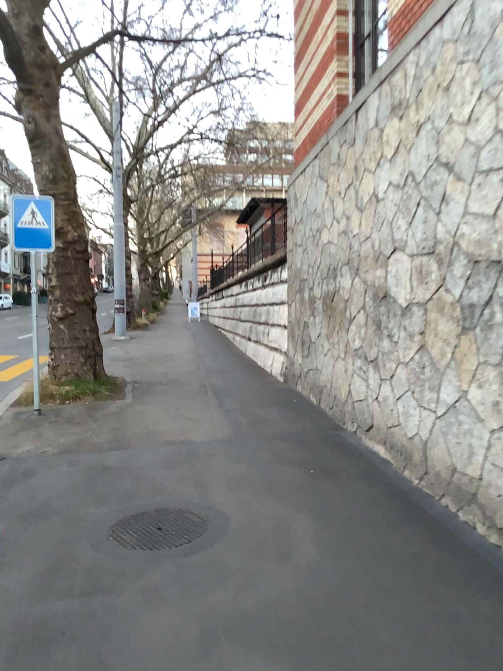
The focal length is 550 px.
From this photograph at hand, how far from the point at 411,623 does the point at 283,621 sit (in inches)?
23.8

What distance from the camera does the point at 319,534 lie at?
3.60 metres

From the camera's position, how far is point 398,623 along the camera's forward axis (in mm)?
2615

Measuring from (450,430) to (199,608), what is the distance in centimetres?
220

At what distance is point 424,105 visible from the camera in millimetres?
4355

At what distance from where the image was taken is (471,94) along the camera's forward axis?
11.8 feet

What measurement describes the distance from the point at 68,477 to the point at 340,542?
2.51m

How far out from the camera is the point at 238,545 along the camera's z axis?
137 inches

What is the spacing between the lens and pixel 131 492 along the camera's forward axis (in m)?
4.41

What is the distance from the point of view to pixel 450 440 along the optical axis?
4.00m

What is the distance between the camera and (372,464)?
196 inches

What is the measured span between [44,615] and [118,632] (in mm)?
428

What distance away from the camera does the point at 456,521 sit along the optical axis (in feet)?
12.1

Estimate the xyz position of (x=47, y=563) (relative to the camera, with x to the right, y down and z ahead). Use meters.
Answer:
(-1.22, 1.41, 3.31)

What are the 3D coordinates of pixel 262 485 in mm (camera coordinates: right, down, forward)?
(95, 1284, 4535)

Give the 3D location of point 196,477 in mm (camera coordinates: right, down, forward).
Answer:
(-465, 1283, 4773)
